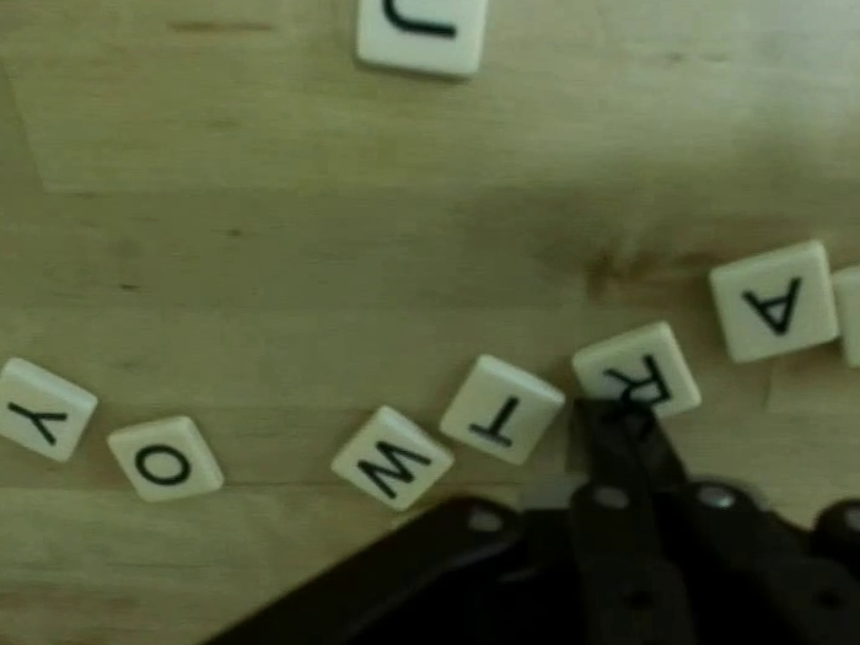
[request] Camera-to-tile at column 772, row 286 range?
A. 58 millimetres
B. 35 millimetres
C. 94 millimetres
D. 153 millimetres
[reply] D. 153 millimetres
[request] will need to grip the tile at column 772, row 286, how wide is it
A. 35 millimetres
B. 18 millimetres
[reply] B. 18 millimetres
